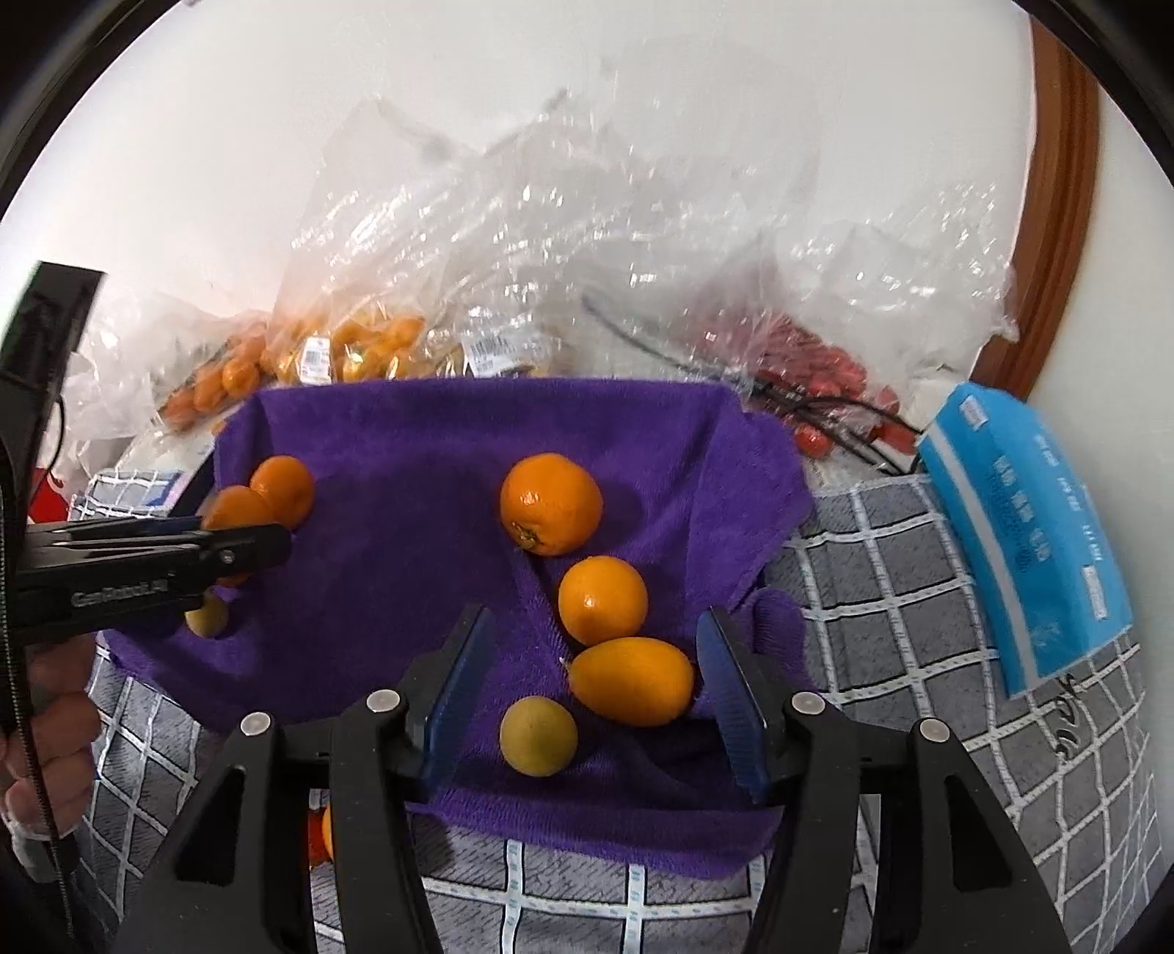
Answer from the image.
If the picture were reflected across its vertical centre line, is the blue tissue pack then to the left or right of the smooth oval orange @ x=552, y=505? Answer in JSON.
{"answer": "left"}
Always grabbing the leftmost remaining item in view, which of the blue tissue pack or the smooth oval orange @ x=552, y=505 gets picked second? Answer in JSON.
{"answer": "the blue tissue pack"}
